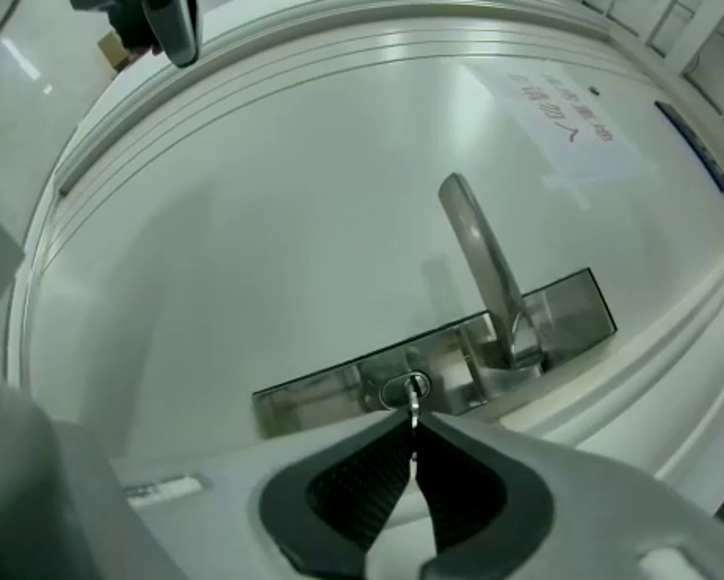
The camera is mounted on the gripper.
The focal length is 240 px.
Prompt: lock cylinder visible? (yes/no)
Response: Yes.

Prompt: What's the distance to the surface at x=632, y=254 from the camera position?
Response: 15.4 centimeters.

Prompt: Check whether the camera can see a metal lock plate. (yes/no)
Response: Yes.

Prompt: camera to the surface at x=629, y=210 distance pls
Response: 16.6 centimeters.

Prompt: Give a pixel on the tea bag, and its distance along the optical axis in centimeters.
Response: Not in frame.

